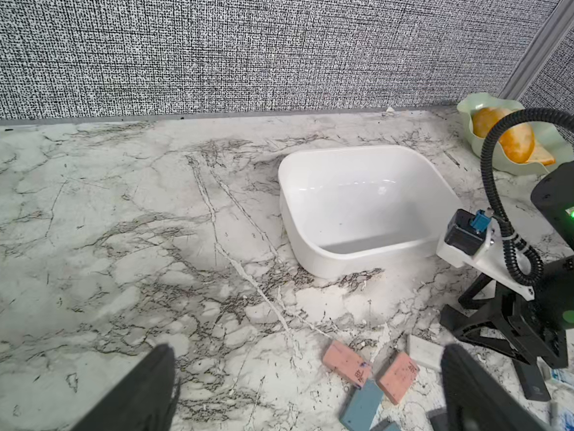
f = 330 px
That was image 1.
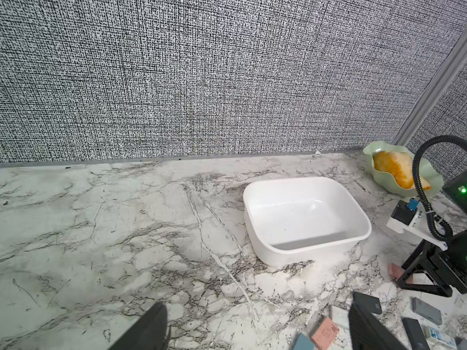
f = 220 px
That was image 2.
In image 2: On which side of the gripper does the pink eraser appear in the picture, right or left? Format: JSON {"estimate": "right"}
